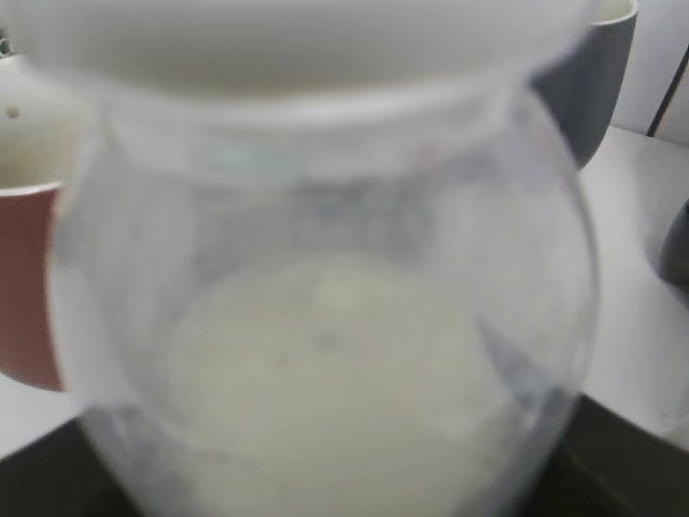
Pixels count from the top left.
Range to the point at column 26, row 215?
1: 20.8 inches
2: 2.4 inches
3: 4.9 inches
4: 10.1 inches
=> 3
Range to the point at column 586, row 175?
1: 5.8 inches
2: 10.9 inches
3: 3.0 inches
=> 2
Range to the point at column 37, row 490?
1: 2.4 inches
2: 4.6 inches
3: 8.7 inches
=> 1
